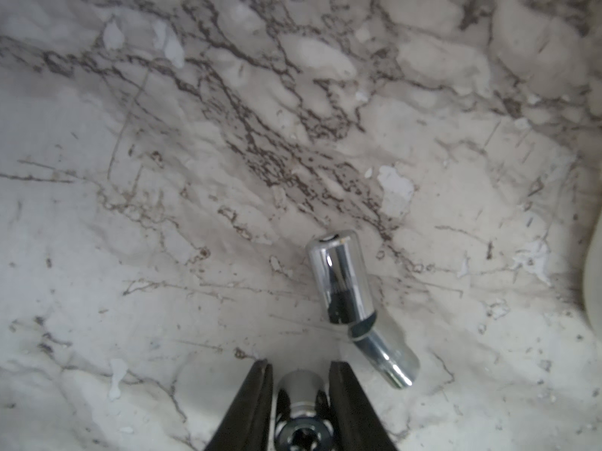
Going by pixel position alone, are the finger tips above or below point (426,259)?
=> Below
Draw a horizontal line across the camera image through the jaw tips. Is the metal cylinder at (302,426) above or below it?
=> Below
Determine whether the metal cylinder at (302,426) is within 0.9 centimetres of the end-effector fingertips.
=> No
